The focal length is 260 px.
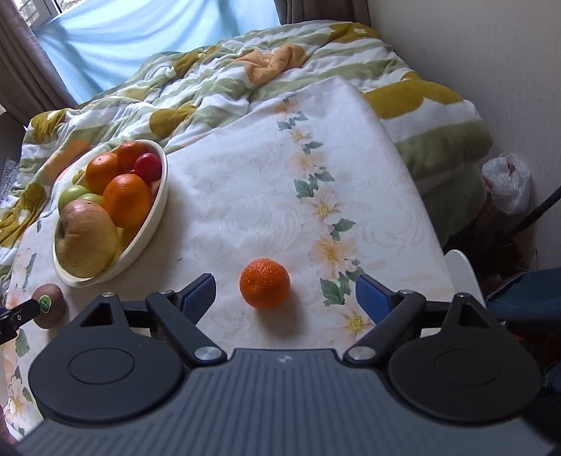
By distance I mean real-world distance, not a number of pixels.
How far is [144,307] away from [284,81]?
0.741 metres

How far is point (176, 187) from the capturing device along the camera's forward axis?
10.78 inches

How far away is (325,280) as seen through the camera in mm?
190

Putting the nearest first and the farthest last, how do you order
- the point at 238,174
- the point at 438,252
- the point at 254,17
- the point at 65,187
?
the point at 438,252
the point at 238,174
the point at 65,187
the point at 254,17

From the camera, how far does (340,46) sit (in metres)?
0.717

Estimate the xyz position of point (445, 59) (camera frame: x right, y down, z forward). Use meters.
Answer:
(0.510, -0.491, 0.594)

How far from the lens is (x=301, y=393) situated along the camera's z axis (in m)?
0.044

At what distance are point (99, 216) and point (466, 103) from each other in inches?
22.50

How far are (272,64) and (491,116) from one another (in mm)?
659

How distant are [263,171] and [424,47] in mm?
847

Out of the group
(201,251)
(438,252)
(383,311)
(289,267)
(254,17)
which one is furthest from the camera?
(254,17)

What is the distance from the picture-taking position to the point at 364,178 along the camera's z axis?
0.733 feet

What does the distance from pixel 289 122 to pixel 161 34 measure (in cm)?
132.4

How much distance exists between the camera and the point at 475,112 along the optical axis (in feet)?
1.167

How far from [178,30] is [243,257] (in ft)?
4.679

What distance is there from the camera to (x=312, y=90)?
0.302 metres

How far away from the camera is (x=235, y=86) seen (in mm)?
638

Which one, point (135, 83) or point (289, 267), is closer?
point (289, 267)

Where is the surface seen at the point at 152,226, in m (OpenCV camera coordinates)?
(-0.123, 0.010, 0.225)

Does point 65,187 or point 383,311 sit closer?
point 383,311

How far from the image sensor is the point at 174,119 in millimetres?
627

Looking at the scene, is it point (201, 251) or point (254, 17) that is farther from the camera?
point (254, 17)

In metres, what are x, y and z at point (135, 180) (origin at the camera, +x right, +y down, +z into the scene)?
(-0.149, -0.035, 0.232)
